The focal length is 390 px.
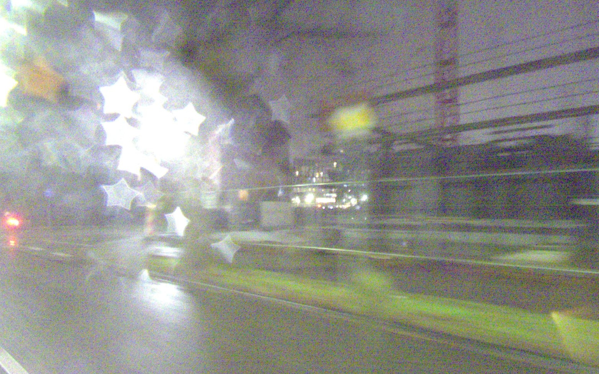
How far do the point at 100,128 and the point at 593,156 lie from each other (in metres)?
35.5

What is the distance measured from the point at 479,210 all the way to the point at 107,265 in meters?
14.9

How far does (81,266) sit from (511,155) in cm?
1644

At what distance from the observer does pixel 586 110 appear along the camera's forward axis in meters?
13.7

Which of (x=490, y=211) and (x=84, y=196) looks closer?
(x=490, y=211)

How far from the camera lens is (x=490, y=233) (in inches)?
653

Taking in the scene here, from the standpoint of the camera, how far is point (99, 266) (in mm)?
10731

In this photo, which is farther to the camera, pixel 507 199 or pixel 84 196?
pixel 84 196

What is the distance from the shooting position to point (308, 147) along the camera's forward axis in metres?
21.8

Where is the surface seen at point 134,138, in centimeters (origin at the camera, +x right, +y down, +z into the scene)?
(-2221, -629, 5261)

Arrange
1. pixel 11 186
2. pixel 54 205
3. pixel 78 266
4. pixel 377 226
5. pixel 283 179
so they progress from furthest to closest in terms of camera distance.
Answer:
pixel 11 186
pixel 283 179
pixel 54 205
pixel 377 226
pixel 78 266

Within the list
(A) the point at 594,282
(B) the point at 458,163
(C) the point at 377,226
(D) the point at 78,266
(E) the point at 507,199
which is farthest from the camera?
(C) the point at 377,226

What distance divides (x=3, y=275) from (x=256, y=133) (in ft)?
104

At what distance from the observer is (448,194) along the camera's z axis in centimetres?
1815

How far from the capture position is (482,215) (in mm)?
17062

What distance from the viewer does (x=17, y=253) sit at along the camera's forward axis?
44.6 feet

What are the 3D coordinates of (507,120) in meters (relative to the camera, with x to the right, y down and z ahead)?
(8.34, -2.61, 15.34)

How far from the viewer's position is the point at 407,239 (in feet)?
62.8

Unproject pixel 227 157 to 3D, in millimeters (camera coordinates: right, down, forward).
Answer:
(-6801, -2744, 36764)

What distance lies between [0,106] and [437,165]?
3793 cm

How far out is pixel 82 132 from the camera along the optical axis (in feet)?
149

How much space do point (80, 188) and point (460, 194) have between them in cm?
2991

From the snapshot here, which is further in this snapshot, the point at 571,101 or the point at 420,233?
the point at 420,233
